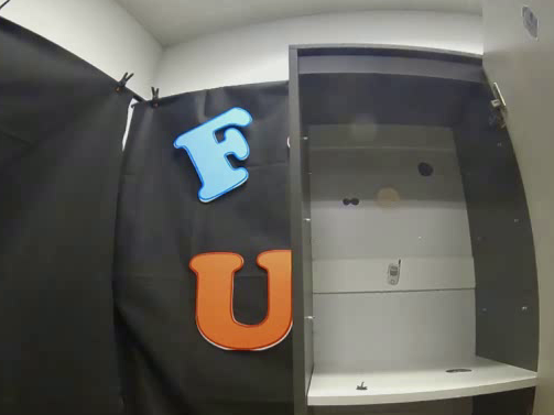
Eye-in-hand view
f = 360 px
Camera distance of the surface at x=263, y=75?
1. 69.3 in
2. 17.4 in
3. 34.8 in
1
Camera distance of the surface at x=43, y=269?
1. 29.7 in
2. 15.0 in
1
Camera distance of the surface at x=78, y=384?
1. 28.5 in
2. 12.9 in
1
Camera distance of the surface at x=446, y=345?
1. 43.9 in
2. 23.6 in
2
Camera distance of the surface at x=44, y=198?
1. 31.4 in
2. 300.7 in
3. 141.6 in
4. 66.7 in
1
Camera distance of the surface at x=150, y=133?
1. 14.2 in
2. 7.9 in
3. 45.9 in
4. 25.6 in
3
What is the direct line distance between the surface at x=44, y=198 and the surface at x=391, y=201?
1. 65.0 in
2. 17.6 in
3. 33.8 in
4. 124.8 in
3
